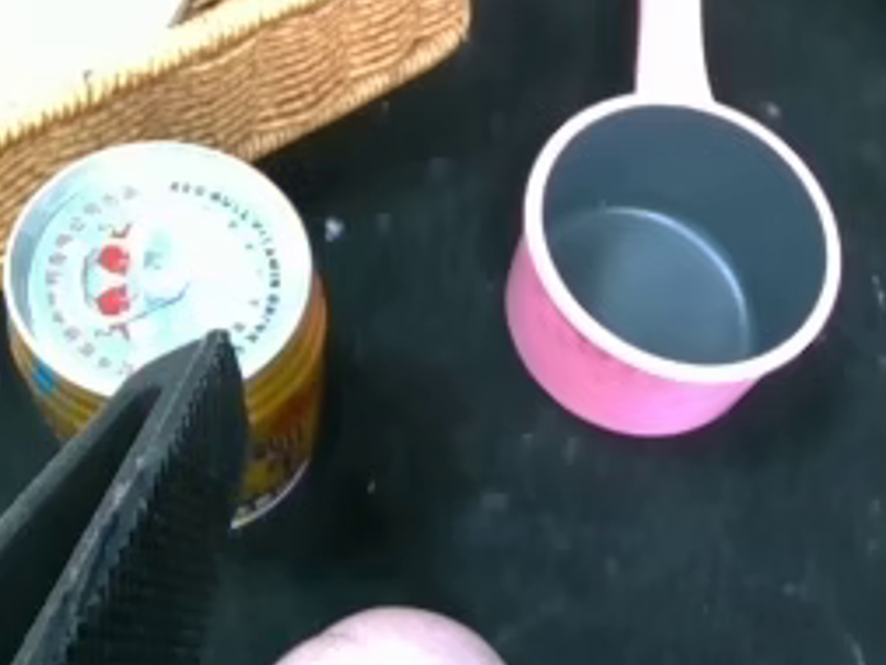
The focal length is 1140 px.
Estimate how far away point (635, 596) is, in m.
0.318
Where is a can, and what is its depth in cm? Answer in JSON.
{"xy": [159, 243], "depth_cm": 23.5}
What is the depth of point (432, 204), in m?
0.351
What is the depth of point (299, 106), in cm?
33.5
